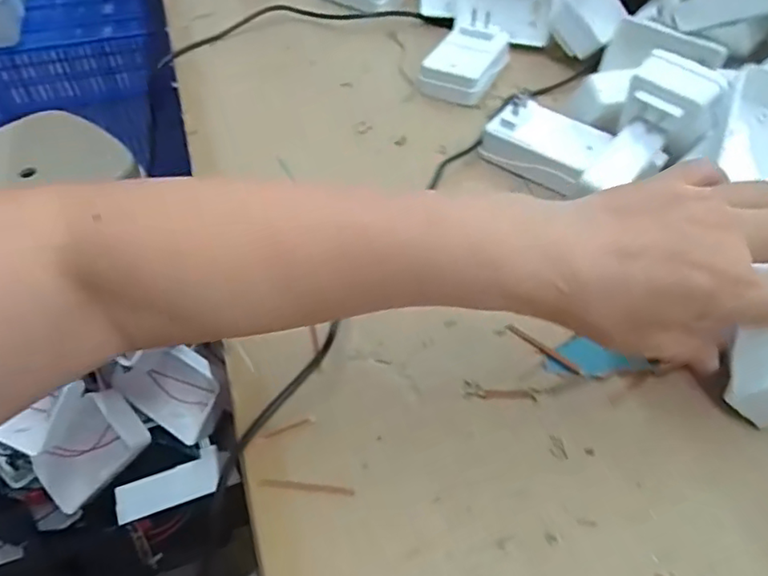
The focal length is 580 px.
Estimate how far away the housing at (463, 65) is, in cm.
51.0
